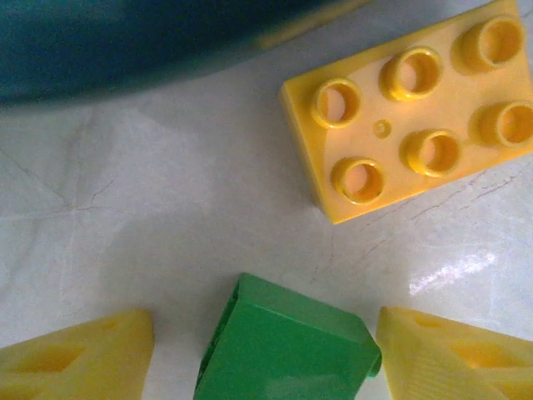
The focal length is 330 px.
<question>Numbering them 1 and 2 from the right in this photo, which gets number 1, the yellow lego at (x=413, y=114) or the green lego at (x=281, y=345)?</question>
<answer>The yellow lego</answer>
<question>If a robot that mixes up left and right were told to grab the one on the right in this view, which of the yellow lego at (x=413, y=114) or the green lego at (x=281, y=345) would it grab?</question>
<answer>The green lego</answer>
